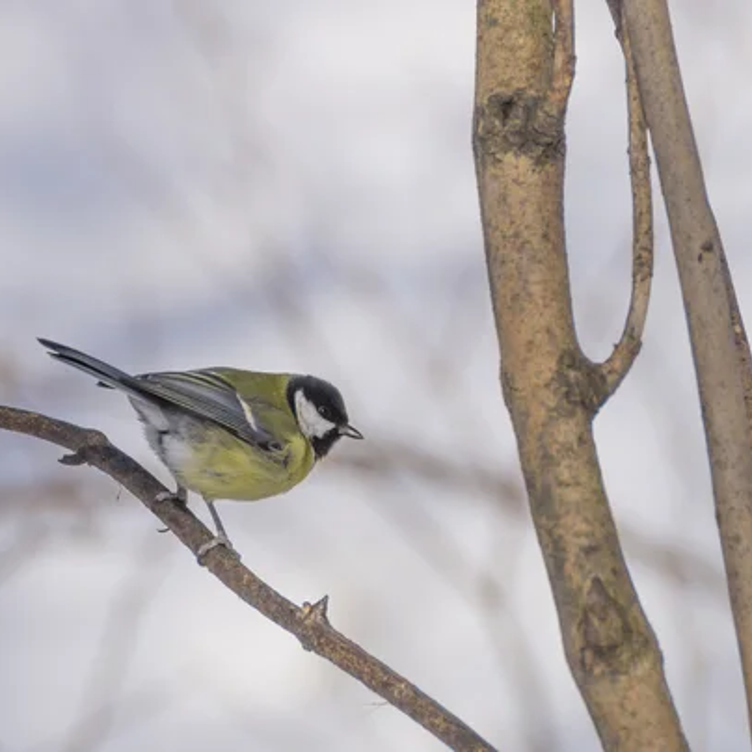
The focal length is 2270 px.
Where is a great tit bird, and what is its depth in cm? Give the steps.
Pixel: (229, 429)
Opposite edges: (40, 343), (360, 436)
Size in pixels = √((360 - 40)² + (436 - 343)²) = 333 px
True size ≈ 13.5 cm
Depth = focal length · true size / size in pixels = 2270 · 13.5 / 333 = 92.0 cm
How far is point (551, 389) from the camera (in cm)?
47.3
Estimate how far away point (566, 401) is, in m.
0.472
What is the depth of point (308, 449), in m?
0.939
